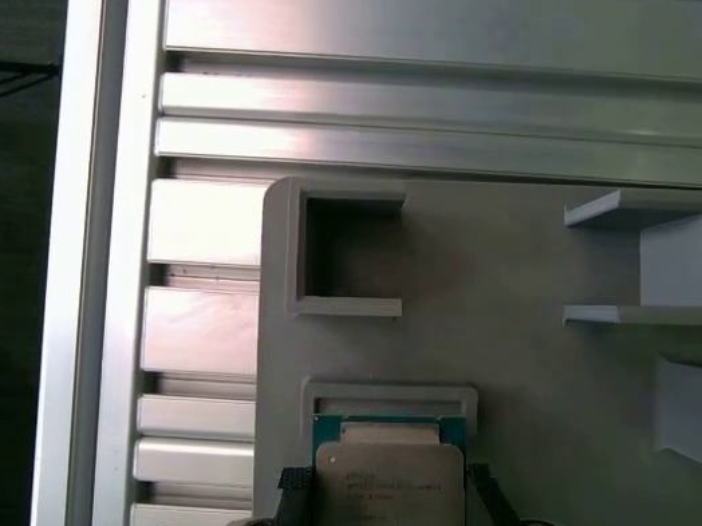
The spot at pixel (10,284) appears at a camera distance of 106.0 cm.
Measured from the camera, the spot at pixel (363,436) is 15.4 cm away.
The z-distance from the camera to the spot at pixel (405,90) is 20.0 cm.
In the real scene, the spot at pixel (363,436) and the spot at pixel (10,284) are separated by 113.6 cm, point to point.
